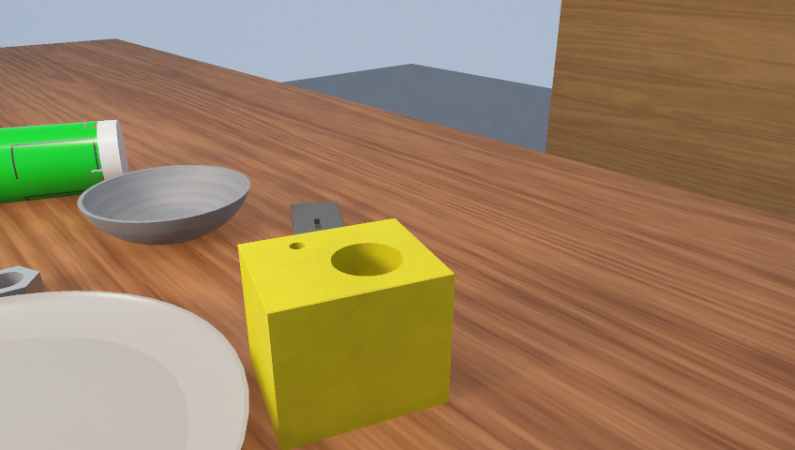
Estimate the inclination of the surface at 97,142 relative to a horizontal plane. 50 deg.
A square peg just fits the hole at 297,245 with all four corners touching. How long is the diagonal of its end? 7 mm.
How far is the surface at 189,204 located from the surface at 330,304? 295 mm.
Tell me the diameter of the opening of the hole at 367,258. 32 mm.
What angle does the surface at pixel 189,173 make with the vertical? 25 deg.
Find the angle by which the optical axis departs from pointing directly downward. 66 deg.
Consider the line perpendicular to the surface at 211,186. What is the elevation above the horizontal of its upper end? 38 deg.
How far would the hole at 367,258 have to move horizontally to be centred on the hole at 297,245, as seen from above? 35 mm.
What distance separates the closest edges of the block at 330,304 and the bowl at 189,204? 133 mm.
